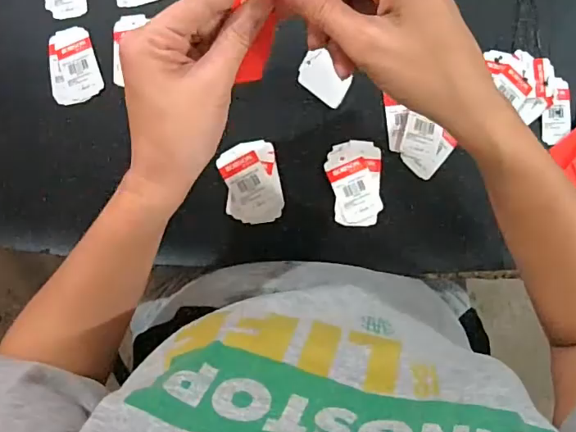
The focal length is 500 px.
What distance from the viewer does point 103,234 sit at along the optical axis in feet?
0.900

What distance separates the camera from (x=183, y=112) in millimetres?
253

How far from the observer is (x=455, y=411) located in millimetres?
238

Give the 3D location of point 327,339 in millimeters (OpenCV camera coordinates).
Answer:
(22, 68, 270)

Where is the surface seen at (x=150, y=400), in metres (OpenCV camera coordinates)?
(-0.061, 0.085, 0.213)

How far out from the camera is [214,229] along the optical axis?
1.321 feet

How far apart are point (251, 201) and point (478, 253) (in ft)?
0.664

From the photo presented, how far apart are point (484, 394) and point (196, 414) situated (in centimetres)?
15.2

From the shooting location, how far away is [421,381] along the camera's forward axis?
25.4 centimetres

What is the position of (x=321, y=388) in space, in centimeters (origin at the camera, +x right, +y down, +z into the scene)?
(1.8, 8.6, 24.3)

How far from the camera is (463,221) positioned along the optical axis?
41.4cm

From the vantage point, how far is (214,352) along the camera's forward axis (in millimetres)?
243

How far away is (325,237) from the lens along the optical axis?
0.409 m

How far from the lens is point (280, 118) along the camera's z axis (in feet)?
1.283
